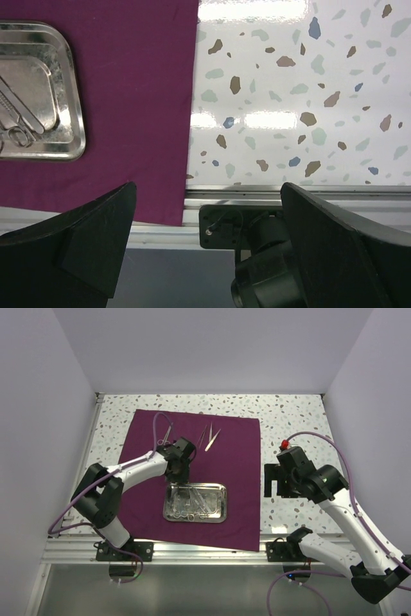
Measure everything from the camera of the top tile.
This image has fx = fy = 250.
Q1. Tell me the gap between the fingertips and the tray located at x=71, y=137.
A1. 0.252 m

